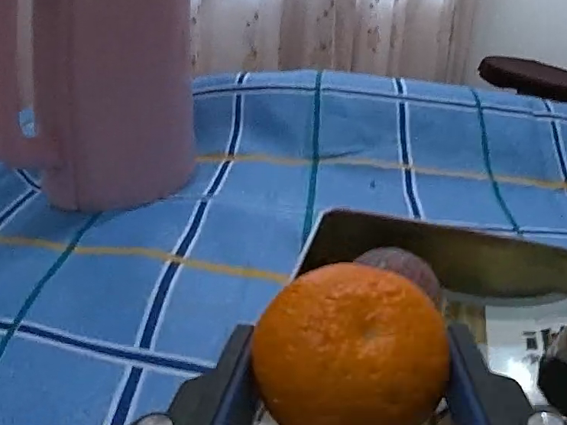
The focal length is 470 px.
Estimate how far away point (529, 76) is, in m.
1.946
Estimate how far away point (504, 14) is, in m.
2.361
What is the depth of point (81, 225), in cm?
28.9
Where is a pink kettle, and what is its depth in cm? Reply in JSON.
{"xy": [111, 142], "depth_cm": 29.5}
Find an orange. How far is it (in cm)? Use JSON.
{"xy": [348, 345], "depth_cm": 9.3}
